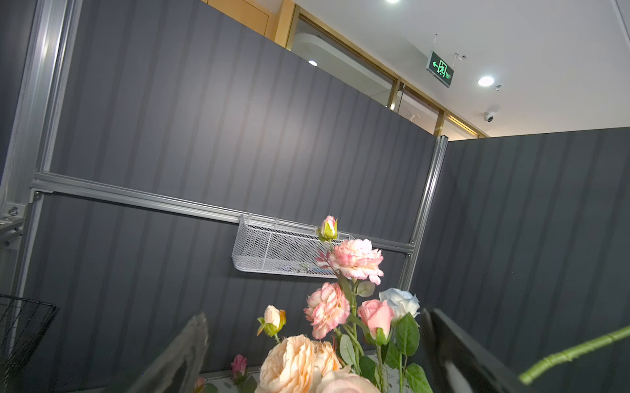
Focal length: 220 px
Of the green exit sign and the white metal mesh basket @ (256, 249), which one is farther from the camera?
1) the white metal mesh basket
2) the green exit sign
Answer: 2)
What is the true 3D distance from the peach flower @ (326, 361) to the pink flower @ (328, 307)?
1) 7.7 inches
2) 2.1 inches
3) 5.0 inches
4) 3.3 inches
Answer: 2)
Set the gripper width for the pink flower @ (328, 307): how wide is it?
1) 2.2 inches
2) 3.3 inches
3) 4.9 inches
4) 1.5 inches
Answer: 1)
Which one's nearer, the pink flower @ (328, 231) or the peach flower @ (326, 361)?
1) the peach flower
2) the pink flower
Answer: 1)
